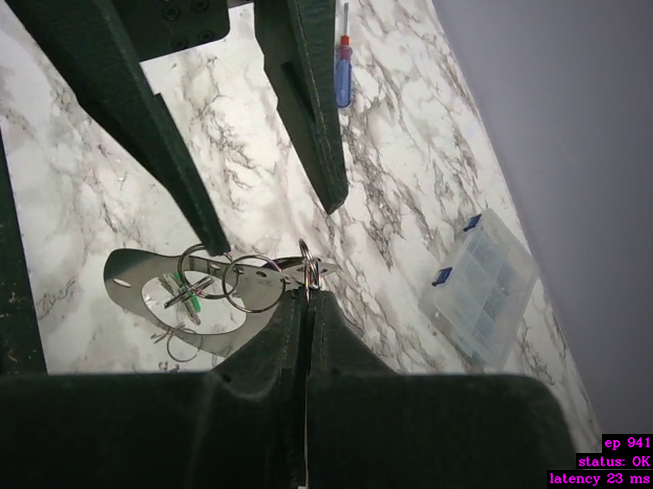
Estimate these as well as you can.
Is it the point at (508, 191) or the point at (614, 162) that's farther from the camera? The point at (508, 191).
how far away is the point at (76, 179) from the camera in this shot 38 centimeters.
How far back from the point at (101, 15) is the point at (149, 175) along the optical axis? 32 centimeters.
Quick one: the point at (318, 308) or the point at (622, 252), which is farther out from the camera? The point at (622, 252).
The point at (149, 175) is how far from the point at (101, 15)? 34 centimeters.
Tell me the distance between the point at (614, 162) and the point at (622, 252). 13 centimeters.
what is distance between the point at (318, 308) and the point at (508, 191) 70 centimeters.
